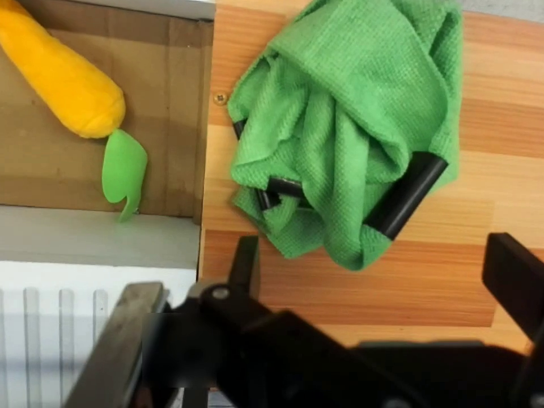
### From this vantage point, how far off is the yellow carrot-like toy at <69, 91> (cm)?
about 27.7 centimetres

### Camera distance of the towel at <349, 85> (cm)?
about 20.0 centimetres

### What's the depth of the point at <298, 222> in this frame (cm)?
about 23.6 centimetres

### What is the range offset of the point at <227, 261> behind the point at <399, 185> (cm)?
about 3.9 centimetres

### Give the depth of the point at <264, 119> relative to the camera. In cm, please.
about 21.0 centimetres

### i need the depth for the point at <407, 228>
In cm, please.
about 26.0 centimetres

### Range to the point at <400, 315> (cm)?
about 27.4 centimetres

